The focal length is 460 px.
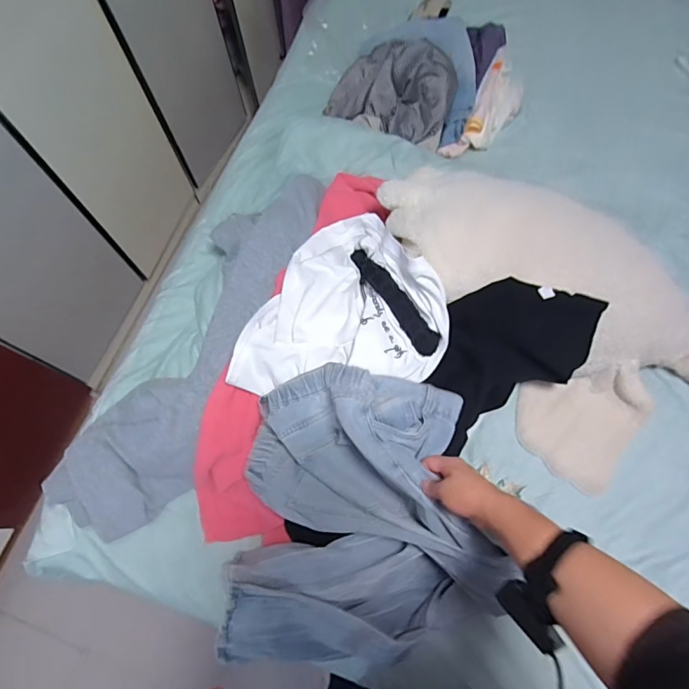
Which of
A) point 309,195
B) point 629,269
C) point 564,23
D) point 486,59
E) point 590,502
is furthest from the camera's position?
point 564,23

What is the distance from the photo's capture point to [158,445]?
2.618 feet

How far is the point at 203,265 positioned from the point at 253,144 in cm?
33.9

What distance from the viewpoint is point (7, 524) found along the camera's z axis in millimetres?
1236

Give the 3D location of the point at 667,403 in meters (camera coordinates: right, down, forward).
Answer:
(0.585, 0.107, 0.834)

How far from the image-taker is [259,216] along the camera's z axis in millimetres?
928

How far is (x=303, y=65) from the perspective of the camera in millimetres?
1242

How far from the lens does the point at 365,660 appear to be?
715mm

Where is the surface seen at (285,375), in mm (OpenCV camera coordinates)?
(-102, 54, 802)

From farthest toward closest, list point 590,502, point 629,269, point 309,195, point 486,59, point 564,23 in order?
point 564,23
point 486,59
point 309,195
point 590,502
point 629,269

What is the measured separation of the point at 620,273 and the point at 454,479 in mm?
439

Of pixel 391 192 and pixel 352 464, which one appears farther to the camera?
pixel 391 192

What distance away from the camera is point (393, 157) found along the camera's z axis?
1.036 meters

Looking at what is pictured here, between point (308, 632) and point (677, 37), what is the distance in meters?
1.630

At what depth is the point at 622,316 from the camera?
72.9 cm

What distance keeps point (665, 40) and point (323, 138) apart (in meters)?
0.981

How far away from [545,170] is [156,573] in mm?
1199

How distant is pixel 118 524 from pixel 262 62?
1.816 metres

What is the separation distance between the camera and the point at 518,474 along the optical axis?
818 mm

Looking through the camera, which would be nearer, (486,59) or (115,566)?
(115,566)

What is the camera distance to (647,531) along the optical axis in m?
0.800

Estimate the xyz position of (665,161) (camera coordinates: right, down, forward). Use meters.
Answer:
(0.797, -0.455, 1.145)
